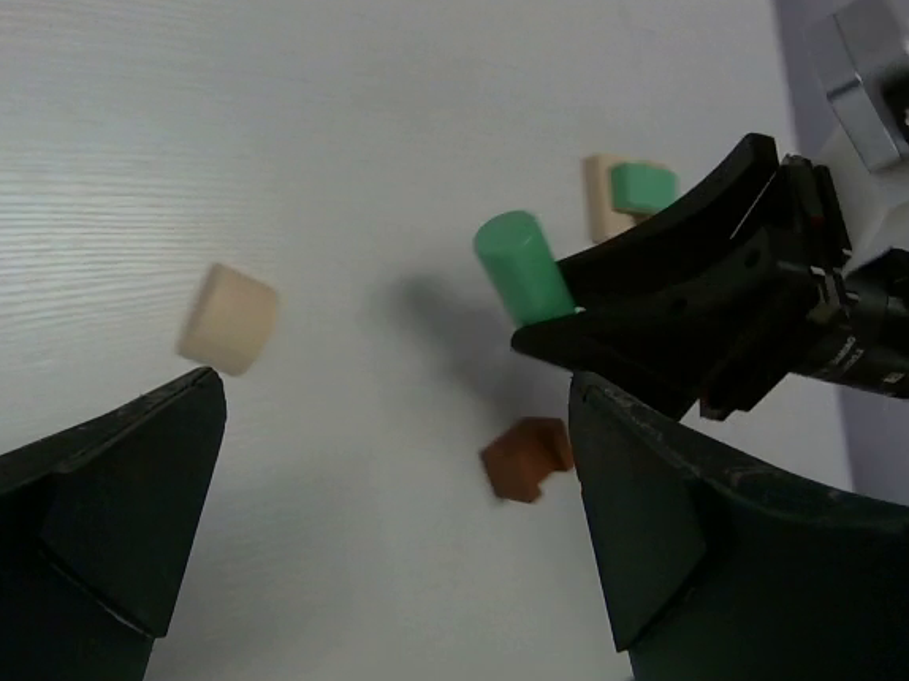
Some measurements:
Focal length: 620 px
Q: Given that the dark brown notched block at (531, 450) won't move, must the tan block at (232, 320) go left or right to reach it?
A: Right
Q: Which way across the photo must the tan block at (232, 320) be dragged so that it reaches the mint green block at (510, 244)? Answer right or left.
A: Right
Q: Does 200 millimetres of forward motion overshoot the mint green block at (510, 244), in terms of where the gripper's fingertips end up?
A: Yes
